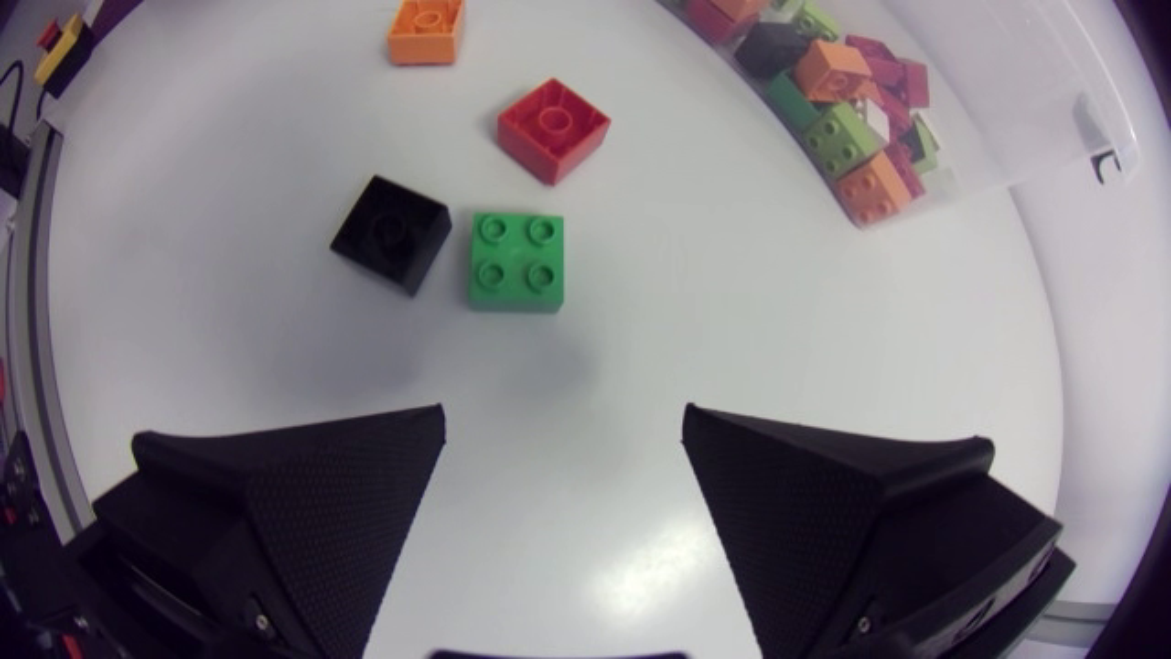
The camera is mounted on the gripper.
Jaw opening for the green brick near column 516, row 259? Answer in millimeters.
About 31 millimeters.

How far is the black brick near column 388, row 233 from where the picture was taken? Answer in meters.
0.131 meters from the camera.

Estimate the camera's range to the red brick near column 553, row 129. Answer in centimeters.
I'd estimate 15.8 centimeters.

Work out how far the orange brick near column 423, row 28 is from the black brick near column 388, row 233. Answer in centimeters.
Around 10.6 centimeters, point to point.

